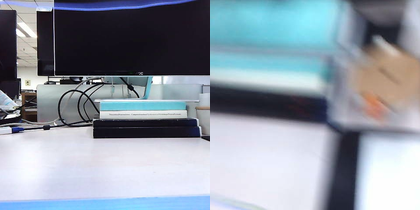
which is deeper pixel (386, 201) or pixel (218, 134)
Pixel (218, 134)

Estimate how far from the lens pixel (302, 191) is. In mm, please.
Approx. 431 millimetres

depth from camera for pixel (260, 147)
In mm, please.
Approx. 473 millimetres

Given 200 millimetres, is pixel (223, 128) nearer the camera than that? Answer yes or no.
No

